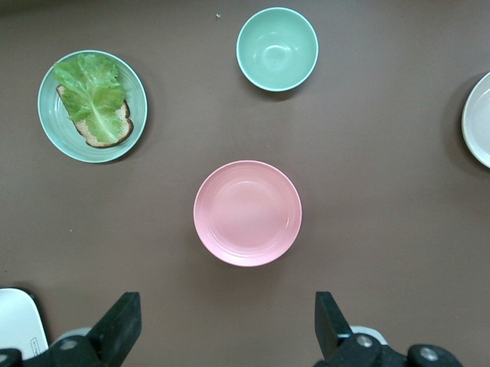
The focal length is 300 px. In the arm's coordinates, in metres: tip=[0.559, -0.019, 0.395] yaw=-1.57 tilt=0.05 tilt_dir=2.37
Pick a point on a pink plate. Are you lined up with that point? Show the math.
Pink plate: pixel (247, 206)
Going straight down, the gripper lands at: (249, 193)
Error right in the picture ≈ -0.003 m
Error up in the picture ≈ -0.023 m
Picture right, in the arm's axes = (cos(yaw), sin(yaw)) = (cos(-1.57), sin(-1.57)) = (0.001, -1.000)
Picture up, in the arm's axes = (-sin(yaw), cos(yaw)) = (1.000, 0.001)
Move = error right * picture right + error up * picture up = -0.003 * (0.001, -1.000) + (-0.023) * (1.000, 0.001) = (-0.023, 0.003) m
Goal = tip + move = (0.559, -0.019) + (-0.023, 0.003) = (0.536, -0.016) m
Length of the move = sqrt((-0.023)^2 + 0.003^2) = 0.023 m
Lined up (within 0.02 m)? 0.023 >= 0.02, so no
